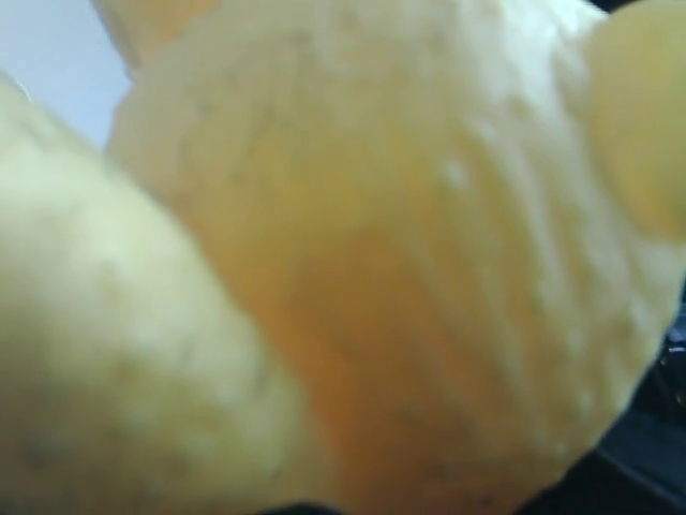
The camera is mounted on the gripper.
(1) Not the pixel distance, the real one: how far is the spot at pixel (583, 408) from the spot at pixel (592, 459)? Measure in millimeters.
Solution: Approximately 11 millimeters.
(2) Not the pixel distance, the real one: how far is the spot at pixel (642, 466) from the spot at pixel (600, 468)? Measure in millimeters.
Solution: Approximately 5 millimeters.
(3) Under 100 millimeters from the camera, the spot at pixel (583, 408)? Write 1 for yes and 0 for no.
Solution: 1
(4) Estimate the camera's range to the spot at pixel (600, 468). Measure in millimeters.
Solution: The spot at pixel (600, 468) sits about 61 millimeters away.
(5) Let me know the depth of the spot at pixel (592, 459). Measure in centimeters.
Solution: The depth is 6.4 centimeters.
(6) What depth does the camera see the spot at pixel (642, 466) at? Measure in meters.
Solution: Roughly 0.061 meters.
